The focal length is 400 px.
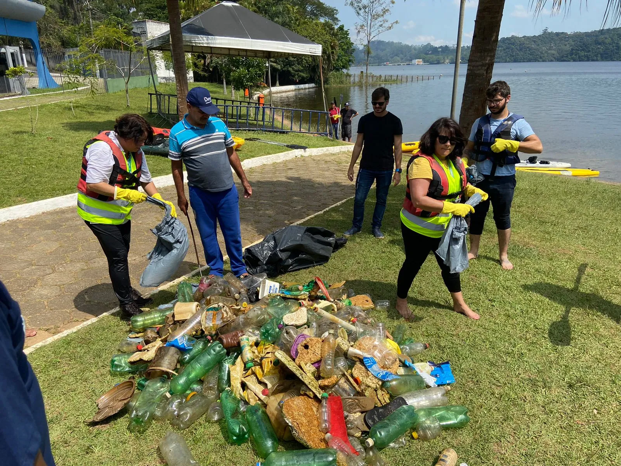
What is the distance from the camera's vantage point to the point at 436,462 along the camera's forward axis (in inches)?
95.3

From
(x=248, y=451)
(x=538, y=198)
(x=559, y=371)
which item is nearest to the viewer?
(x=248, y=451)

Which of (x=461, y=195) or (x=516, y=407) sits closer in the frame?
(x=516, y=407)

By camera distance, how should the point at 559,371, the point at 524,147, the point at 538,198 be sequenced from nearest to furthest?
the point at 559,371, the point at 524,147, the point at 538,198

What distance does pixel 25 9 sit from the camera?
71.6 feet

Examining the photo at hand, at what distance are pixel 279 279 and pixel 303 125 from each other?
18.8 metres

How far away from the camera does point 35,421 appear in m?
0.94

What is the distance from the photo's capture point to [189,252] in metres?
5.46

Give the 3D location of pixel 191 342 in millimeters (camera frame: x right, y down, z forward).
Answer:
(-950, 873, 3219)

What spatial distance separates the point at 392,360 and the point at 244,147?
9814 millimetres

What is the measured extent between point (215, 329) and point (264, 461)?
118 centimetres

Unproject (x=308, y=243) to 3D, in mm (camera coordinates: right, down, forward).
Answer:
(-21, 127, 4805)

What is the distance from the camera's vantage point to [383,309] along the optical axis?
399 cm

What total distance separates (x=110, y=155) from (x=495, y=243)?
4827mm

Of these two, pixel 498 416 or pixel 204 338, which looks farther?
pixel 204 338

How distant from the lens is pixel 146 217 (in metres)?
6.52

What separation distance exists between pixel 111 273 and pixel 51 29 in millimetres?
52475

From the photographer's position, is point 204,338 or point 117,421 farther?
point 204,338

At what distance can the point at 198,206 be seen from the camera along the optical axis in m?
4.09

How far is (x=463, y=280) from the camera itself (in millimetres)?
4605

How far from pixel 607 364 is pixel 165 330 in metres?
3.60

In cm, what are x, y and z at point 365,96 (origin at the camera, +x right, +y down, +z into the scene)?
(597, -1469, 4366)

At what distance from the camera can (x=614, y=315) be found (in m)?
3.91
